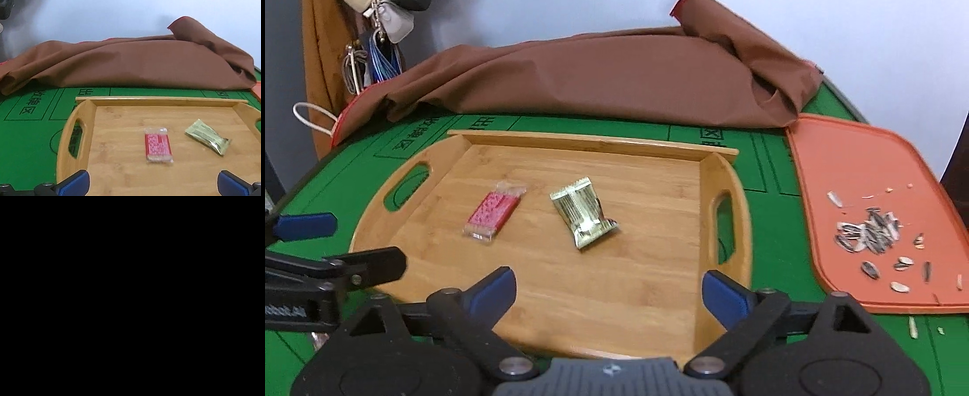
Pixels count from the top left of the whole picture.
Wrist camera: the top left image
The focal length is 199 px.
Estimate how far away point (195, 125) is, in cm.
34.0
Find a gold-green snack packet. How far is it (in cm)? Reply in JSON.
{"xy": [208, 137], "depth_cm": 31.5}
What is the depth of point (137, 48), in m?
0.501
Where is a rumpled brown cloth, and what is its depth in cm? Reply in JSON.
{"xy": [129, 62], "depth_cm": 47.5}
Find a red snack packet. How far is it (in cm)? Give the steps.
Location: (158, 144)
Edge pixels: (145, 146), (169, 145)
Size in pixels = √((169 - 145)² + (146 - 145)²) = 24 px
True size ≈ 3.7 cm
Distance = focal length × true size / size in pixels = 199 × 3.7 / 24 = 30.7 cm
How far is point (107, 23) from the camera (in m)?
0.867
